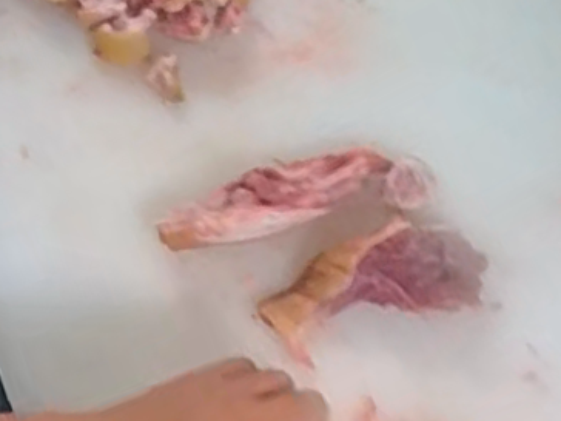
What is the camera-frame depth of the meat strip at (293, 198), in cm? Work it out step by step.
Edges: (157, 226), (428, 172)
Real size parallel to the image plane: about 18.6 cm
Size in the image = sqrt((428 - 157)^2 + (226 - 172)^2) = 276 px
Focal length: about 900 px
Depth = focal length * real size / size in the image = 900 * 18.6 / 276 = 60.7 cm
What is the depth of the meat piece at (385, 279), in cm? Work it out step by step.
Edges: (265, 323), (472, 247)
Real size parallel to the image plane: about 14.4 cm
Size in the image = sqrt((472 - 265)^2 + (323 - 247)^2) = 221 px
Depth = focal length * real size / size in the image = 900 * 14.4 / 221 = 58.6 cm
